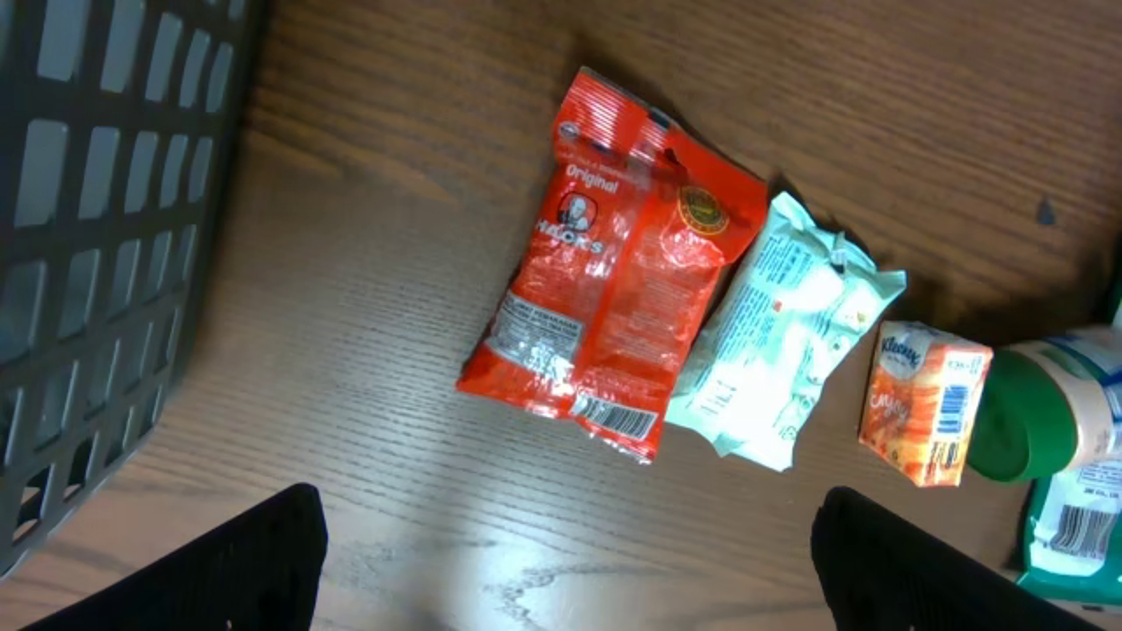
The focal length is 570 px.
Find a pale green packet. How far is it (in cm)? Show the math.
Position in the image: (809, 298)
Edge pixels: (712, 440), (843, 237)
Span in the image = √((843 − 712)² + (440 − 237)²) = 242 px
Real span ≈ 12.6 cm
Depth = focal length × real span ÷ span in the image = 570 × 12.6 ÷ 242 = 29.7 cm
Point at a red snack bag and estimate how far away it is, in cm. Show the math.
Position in the image: (653, 212)
Edge pixels: (565, 415), (677, 124)
Span in the image = √((677 − 565)² + (415 − 124)²) = 312 px
Real span ≈ 15.0 cm
Depth = focal length × real span ÷ span in the image = 570 × 15.0 ÷ 312 = 27.4 cm
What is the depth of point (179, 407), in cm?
29.9
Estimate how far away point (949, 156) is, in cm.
29.9
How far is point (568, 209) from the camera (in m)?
0.257
